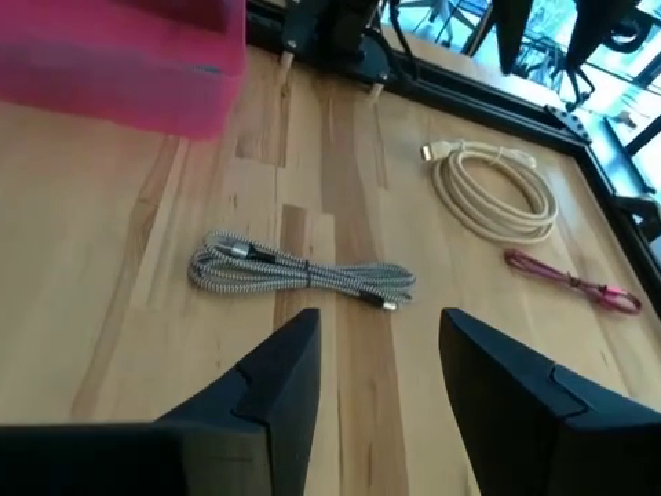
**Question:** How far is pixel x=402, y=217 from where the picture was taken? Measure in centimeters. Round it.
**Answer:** Approximately 41 cm.

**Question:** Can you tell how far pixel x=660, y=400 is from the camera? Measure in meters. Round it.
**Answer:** 0.38 m or so.

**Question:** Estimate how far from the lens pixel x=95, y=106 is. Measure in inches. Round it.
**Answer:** Roughly 13 in.

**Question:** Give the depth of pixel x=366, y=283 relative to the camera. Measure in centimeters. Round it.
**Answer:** The depth is 33 cm.

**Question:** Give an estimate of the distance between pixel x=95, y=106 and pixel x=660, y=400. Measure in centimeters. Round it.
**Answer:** Roughly 52 cm in a straight line.

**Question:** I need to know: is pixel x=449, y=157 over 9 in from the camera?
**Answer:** yes

